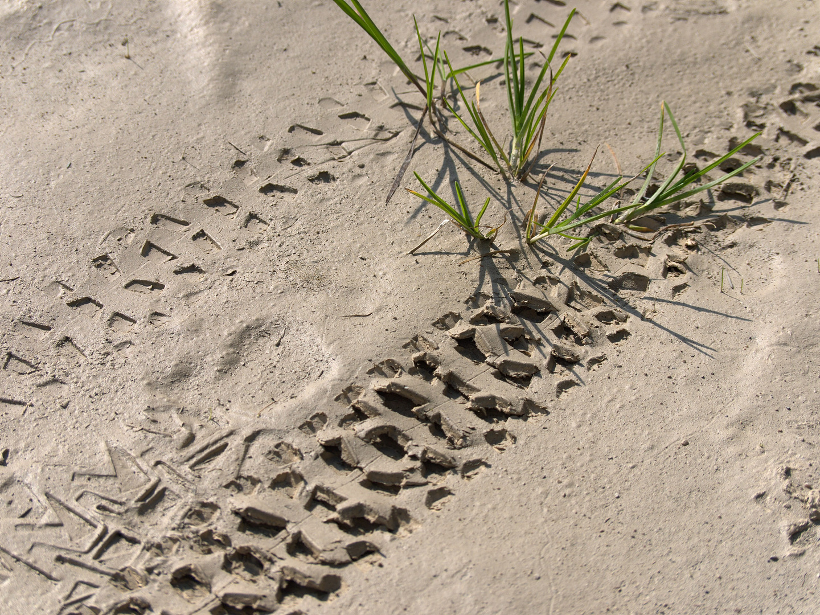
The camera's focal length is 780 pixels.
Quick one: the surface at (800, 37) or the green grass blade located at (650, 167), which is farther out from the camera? It's the surface at (800, 37).
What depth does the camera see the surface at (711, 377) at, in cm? Depth: 29.1 cm.
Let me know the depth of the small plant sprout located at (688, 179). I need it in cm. About 31.7 cm.
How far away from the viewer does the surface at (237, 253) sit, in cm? That's 32.3 cm.
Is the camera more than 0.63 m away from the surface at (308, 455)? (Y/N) N
